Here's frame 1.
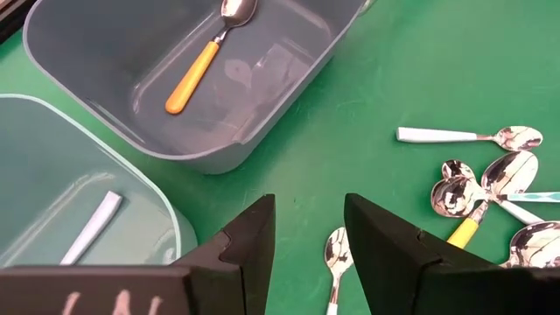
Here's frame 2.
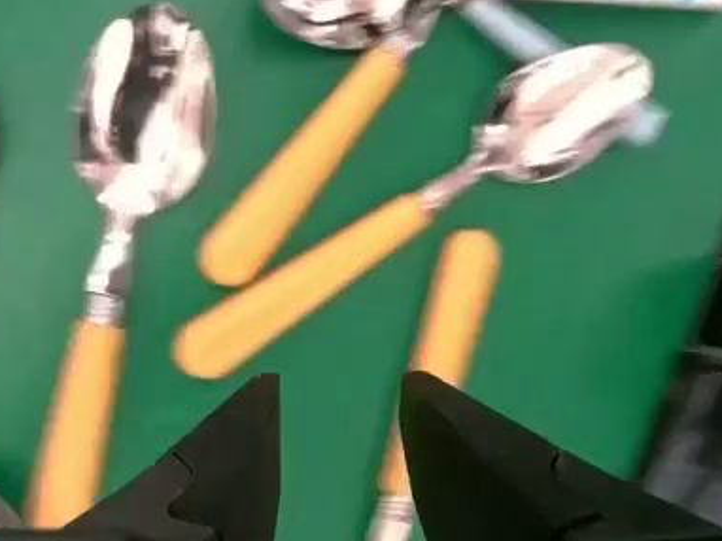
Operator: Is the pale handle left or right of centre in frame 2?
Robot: left
